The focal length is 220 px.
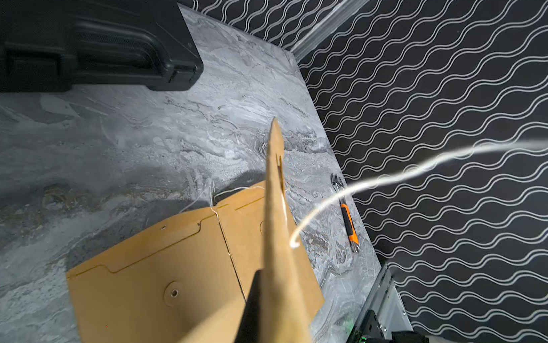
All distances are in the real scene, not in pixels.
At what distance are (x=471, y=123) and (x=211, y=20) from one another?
2.160 ft

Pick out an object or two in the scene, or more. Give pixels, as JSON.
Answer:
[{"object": "pale string", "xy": [373, 183]}]

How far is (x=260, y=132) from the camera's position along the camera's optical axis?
48.8 centimetres

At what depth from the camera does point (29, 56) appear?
0.19m

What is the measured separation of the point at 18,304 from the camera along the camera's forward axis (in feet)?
0.62

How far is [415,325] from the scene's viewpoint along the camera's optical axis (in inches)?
26.65

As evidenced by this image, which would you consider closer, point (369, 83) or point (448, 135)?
point (448, 135)

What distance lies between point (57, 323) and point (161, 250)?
95 millimetres

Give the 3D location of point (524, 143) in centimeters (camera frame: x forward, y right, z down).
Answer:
(48.7, 54.7, -5.7)

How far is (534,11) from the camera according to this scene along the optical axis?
45.0cm

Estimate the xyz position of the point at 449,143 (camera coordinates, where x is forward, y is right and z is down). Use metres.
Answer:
(0.569, 0.449, -0.068)

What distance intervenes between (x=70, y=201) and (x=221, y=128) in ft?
0.77

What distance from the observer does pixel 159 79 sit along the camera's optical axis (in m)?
0.30

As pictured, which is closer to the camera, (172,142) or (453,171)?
(172,142)

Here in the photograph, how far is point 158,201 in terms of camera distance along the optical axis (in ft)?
0.95

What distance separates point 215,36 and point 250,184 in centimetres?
32.1

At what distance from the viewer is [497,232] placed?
1.755 feet

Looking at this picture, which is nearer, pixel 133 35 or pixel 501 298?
pixel 133 35
